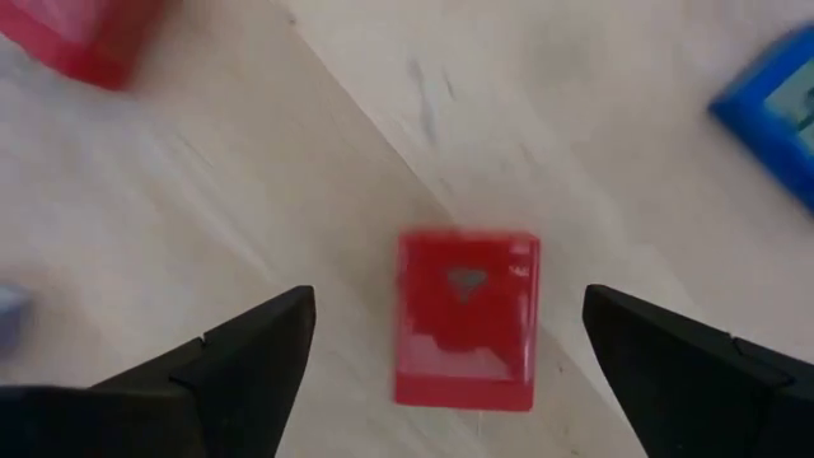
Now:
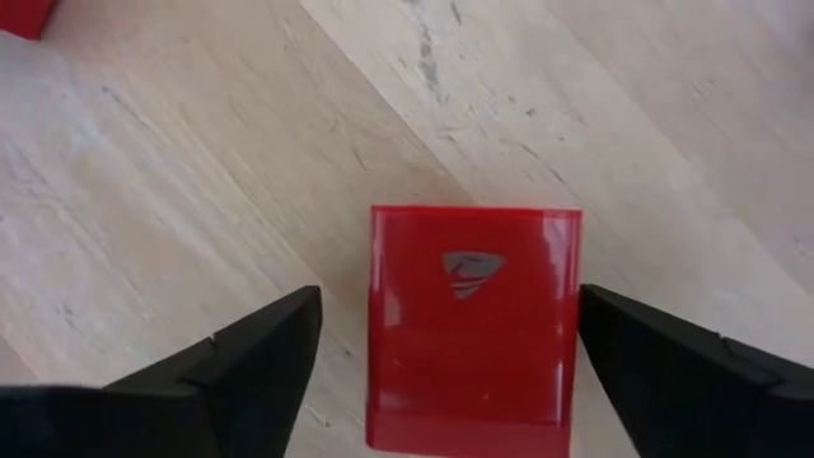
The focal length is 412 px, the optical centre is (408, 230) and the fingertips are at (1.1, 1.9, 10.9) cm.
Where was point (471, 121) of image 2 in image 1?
[456, 166]
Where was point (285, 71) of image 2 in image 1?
[318, 121]
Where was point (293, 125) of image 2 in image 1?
[319, 159]
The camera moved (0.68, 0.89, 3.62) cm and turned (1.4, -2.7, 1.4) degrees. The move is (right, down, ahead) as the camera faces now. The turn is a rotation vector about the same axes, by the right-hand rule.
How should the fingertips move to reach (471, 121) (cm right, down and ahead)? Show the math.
Match in image 1: (456, 166)
Lens distortion: small
With the camera's turn undone = (456, 166) rotated by (-1.4, 2.7, -1.4) degrees = (474, 174)
Shift in y = 174 - 121 = 53 px
Pixels from centre = 174 - 230 = -56 px
Depth = (focal length * move down - pixels from centre * move ahead) / shift = (412 * 0.89 - (-56) * 3.62) / 53 = (366.68 - (-202.72)) / 53 = 569.4 / 53 = 10.7 cm
Right of the camera = (x - centre x) * depth / focal length = (471 - 408) * 10.7 / 412 = 1.6 cm
Down from the camera = (y - centre y) * depth / focal length = (121 - 230) * 10.7 / 412 = -2.8 cm
From the fingertips = (right, down, depth) - fingertips = (1.6, -2.8, 10.7) - (1.1, 1.9, 10.9) = (0.5, -4.7, -0.2) cm
Between the fingers? no
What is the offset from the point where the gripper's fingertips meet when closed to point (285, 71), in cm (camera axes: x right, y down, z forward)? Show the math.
Match in image 1: (318, 121)
Lens distortion: small
With the camera's turn undone = (318, 121) rotated by (-1.4, 2.7, -1.4) degrees = (336, 135)
Shift in y = 135 - 71 = 64 px
Pixels from centre = 135 - 230 = -95 px
Depth = (focal length * move down - pixels from centre * move ahead) / shift = (412 * 0.89 - (-95) * 3.62) / 64 = (366.68 - (-343.9)) / 64 = 710.58 / 64 = 11.1 cm
Right of the camera = (x - centre x) * depth / focal length = (285 - 408) * 11.1 / 412 = -3.3 cm
Down from the camera = (y - centre y) * depth / focal length = (71 - 230) * 11.1 / 412 = -4.3 cm
From the fingertips = (right, down, depth) - fingertips = (-3.3, -4.3, 11.1) - (1.1, 1.9, 10.9) = (-4.4, -6.2, 0.2) cm
Between the fingers? no
